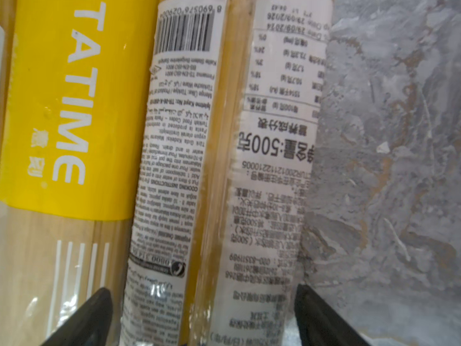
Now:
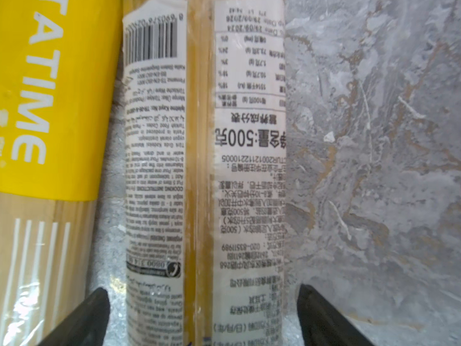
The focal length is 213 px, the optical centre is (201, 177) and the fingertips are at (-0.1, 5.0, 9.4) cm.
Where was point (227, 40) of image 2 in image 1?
[265, 39]
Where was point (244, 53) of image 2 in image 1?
[282, 55]
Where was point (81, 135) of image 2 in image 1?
[118, 153]
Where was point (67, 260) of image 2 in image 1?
[106, 281]
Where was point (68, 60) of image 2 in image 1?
[105, 77]
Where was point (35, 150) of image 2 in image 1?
[75, 171]
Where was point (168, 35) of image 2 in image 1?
[203, 27]
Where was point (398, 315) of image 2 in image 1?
out of view
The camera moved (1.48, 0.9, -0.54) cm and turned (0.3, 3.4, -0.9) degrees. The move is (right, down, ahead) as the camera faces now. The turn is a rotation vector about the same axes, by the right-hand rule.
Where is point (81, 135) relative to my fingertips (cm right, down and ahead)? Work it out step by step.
Same point in image 1: (118, 153)
Lens distortion: small
Corrected for the turn = (118, 153) rotated by (-0.3, -3.4, 0.9) degrees = (104, 152)
Shift in x = 104 − 81 = 23 px
Pixels from centre = 104 − 201 = -97 px
Depth = (focal length × move right − pixels from centre × move ahead) / shift = (213 × 1.48 − (-97) × (-0.54)) / 23 = (315.24 − 52.38) / 23 = 262.86 / 23 = 11.4 cm
Right of the camera = (x − centre x) × depth / focal length = (81 − 201) × 11.4 / 213 = -6.4 cm
Down from the camera = (y − centre y) × depth / focal length = (135 − 177) × 11.4 / 213 = -2.2 cm
From the fingertips = (right, down, depth) − fingertips = (-6.4, -2.2, 11.4) − (-0.1, 5.0, 9.4) = (-6.3, -7.2, 2.0) cm
Between the fingers? no
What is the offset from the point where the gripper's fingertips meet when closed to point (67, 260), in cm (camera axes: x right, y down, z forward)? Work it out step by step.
Same point in image 1: (106, 281)
Lens distortion: small
Corrected for the turn = (106, 281) rotated by (-0.3, -3.4, 0.9) degrees = (88, 284)
Shift in y = 284 − 260 = 24 px
Pixels from centre = 284 − 177 = 107 px
Depth = (focal length × move down − pixels from centre × move ahead) / shift = (213 × 0.9 − 107 × (-0.54)) / 24 = (191.7 − (-57.78)) / 24 = 249.48 / 24 = 10.4 cm
Right of the camera ≈ -6.5 cm
Down from the camera ≈ 3.8 cm
From the fingertips = (right, down, depth) − fingertips = (-6.5, 3.8, 10.4) − (-0.1, 5.0, 9.4) = (-6.4, -1.2, 1.0) cm
Between the fingers? no
